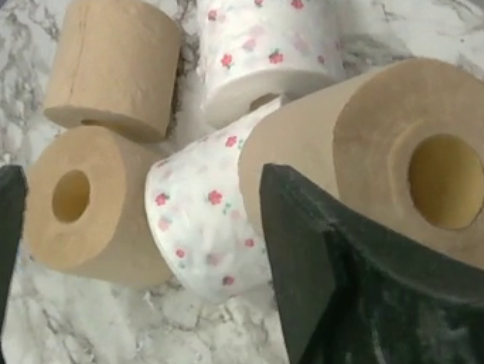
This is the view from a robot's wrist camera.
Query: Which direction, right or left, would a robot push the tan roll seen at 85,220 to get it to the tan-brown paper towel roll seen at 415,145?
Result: right
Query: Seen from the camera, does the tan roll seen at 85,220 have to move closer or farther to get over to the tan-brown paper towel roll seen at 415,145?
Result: closer
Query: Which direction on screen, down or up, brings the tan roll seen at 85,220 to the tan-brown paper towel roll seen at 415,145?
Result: up
